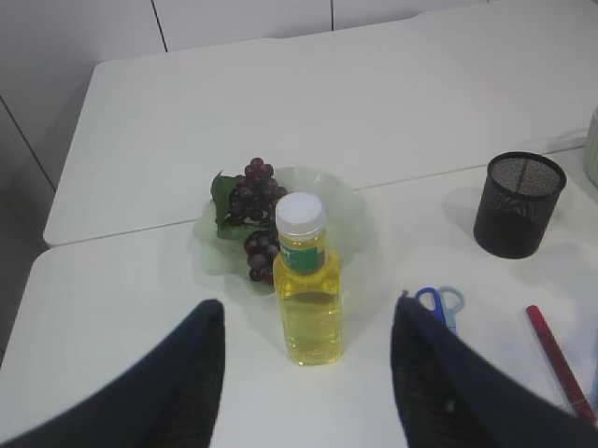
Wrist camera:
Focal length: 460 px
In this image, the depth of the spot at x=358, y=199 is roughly 23.2 in.
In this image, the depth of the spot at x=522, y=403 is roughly 2.9 in.
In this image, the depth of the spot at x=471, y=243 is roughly 23.2 in.
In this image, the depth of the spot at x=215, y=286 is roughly 22.5 in.
